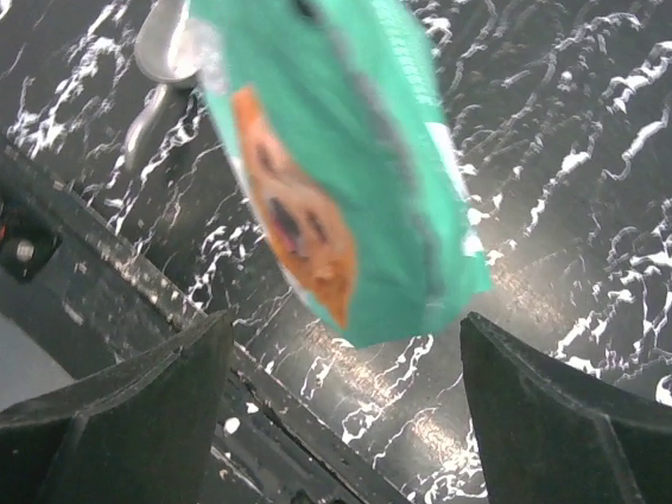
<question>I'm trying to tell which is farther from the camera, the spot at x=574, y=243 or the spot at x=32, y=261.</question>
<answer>The spot at x=32, y=261, it's more distant.</answer>
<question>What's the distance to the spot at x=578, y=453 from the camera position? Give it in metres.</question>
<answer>Approximately 0.071 metres.</answer>
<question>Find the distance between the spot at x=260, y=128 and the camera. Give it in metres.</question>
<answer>It's 0.192 metres away.</answer>
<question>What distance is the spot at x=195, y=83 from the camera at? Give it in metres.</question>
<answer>Depth: 0.509 metres.</answer>
